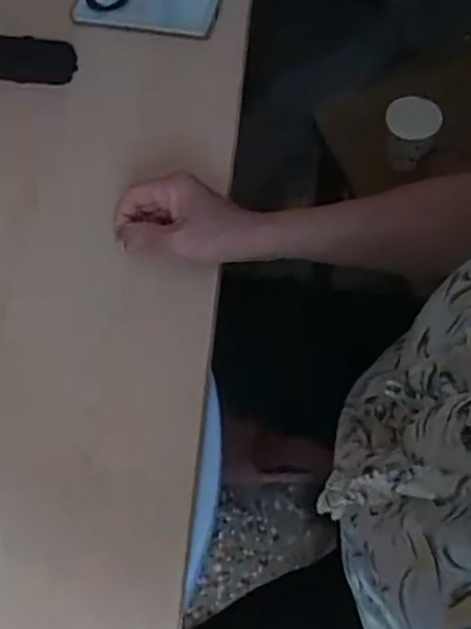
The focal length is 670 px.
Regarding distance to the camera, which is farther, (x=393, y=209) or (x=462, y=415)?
(x=393, y=209)

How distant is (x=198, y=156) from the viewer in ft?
3.03

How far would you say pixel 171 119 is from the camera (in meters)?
0.88

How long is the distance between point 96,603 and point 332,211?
374 mm

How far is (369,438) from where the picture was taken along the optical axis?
495mm

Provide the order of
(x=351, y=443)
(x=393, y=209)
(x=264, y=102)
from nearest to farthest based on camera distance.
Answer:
(x=351, y=443)
(x=393, y=209)
(x=264, y=102)

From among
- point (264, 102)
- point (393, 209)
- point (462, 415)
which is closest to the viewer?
point (462, 415)

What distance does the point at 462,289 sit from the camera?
1.231 ft

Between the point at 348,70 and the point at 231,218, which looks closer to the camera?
the point at 231,218

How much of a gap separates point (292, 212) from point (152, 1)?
0.40 m

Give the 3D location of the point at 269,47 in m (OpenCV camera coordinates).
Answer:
(0.090, -0.694, 1.790)

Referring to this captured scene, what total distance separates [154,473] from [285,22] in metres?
1.53

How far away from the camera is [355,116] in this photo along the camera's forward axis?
1.08 m

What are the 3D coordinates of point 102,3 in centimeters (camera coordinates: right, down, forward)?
(-15.7, -36.7, 81.6)

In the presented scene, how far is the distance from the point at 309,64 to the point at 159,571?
5.348 feet

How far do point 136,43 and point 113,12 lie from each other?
51 mm

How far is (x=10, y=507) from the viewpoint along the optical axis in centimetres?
53.7

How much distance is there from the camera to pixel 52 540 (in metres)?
0.53

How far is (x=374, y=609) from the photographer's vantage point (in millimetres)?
525

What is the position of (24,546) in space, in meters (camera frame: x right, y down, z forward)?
(-0.168, 0.186, 0.530)

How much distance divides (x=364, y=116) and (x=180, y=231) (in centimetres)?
59.0

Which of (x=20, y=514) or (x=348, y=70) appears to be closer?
(x=20, y=514)

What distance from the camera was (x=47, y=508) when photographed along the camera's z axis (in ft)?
1.77
